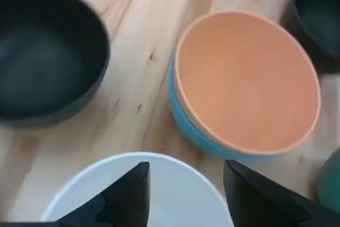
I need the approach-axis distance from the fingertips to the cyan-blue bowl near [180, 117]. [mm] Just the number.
127
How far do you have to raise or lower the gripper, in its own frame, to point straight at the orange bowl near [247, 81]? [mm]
3 up
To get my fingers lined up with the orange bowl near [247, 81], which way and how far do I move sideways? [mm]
89 right
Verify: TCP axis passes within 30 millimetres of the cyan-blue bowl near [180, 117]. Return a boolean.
True
